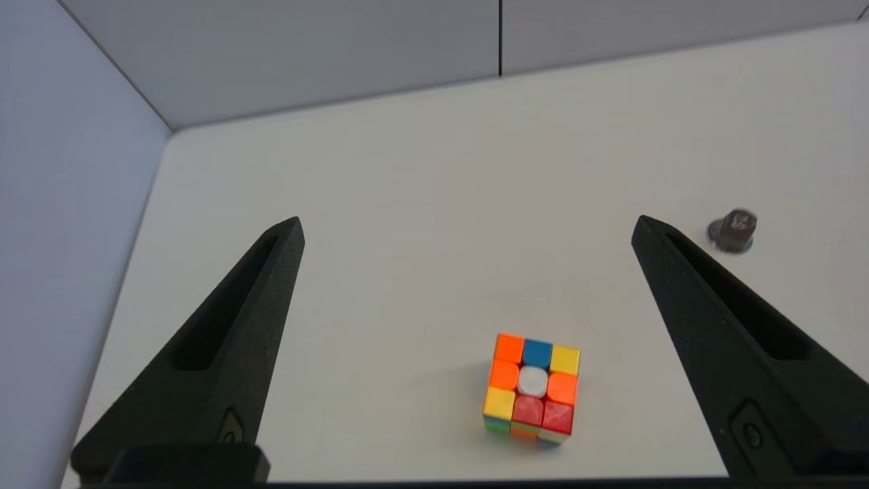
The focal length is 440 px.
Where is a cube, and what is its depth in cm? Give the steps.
Location: (532, 389)
Endpoints: (488, 382), (576, 400)
Apparent size = √((576 − 488)² + (400 − 382)²) = 90 px
Physical size ≈ 5.5 cm
Depth = focal length × physical size / apparent size = 440 × 5.5 / 90 = 26.9 cm
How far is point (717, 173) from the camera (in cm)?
41.4
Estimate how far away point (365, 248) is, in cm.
41.8
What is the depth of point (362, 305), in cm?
38.8
